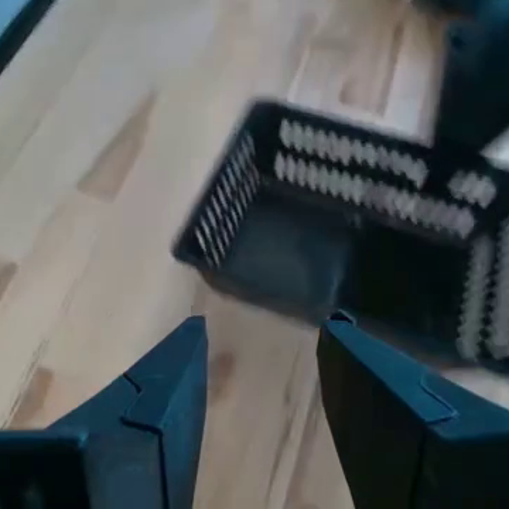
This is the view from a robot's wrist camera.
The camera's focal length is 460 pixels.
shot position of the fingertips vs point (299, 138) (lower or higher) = lower
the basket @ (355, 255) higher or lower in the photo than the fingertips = higher
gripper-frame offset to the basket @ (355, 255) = right 8.7 cm, down 6.1 cm, forward 21.9 cm
